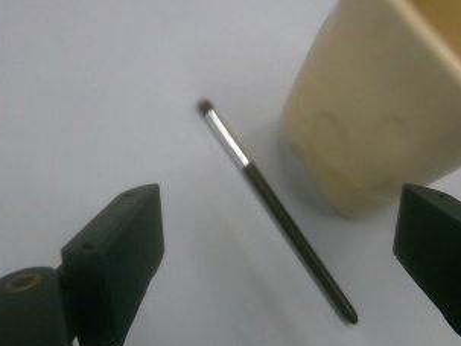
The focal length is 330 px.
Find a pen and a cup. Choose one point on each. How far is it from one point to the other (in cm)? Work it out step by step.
Pen: pixel (330, 290), depth ≈ 17.9 cm
Cup: pixel (434, 75), depth ≈ 10.3 cm
Difference across the image ≈ 9.3 cm
Depth difference = 17.9 - 10.3 = 7.6 cm
Distance = sqrt(difference across the image^2 + depth difference^2) = sqrt(9.3^2 + 7.6^2) = 12.0 cm
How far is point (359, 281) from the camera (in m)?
0.19
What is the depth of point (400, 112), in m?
0.12
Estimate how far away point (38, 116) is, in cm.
18.4
